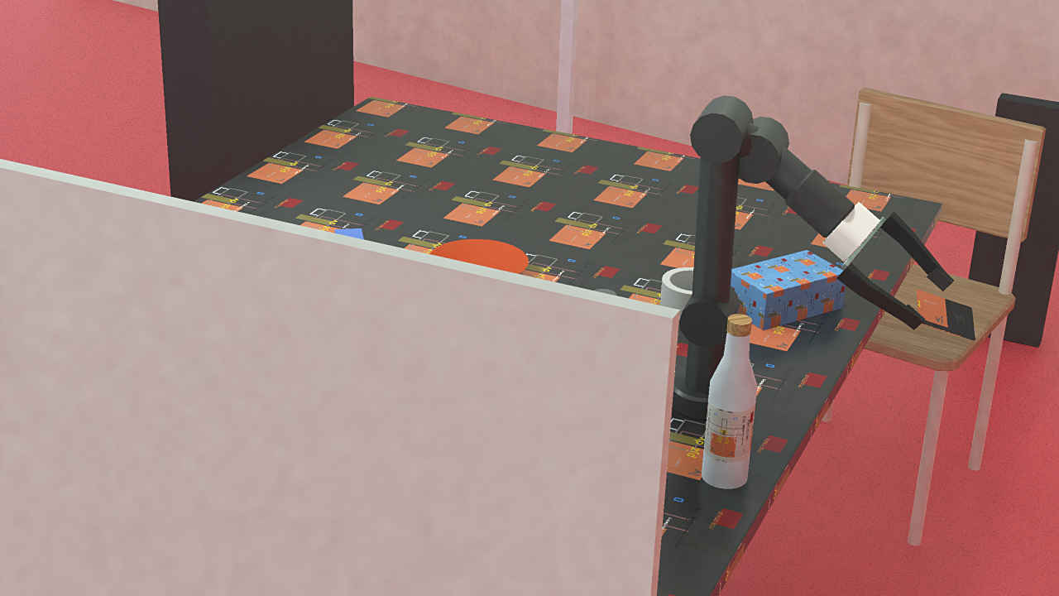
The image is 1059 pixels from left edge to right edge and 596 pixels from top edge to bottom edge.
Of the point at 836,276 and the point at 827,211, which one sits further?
the point at 836,276

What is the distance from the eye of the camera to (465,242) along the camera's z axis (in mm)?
2768

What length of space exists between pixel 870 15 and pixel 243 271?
12.727 feet

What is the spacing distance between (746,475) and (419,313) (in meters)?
0.692

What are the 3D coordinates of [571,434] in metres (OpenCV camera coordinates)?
(0.041, 0.133, 1.615)

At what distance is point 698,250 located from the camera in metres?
2.224

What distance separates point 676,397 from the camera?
231.4 cm

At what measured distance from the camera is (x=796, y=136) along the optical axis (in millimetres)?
5530

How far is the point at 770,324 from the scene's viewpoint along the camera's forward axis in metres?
2.564

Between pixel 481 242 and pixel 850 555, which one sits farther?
pixel 850 555

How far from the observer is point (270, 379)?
174.8 cm

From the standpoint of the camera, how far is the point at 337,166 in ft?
10.206

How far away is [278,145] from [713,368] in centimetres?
205.6

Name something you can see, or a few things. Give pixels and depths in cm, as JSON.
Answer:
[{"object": "card", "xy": [946, 314], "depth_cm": 217.1}, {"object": "bottle", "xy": [730, 410], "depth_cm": 210.1}]

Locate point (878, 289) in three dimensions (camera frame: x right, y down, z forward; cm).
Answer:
(44.7, -1.1, 212.9)

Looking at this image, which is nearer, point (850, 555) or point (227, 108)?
point (850, 555)

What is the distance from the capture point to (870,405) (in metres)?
4.166

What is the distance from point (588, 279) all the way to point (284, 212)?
1.894 feet
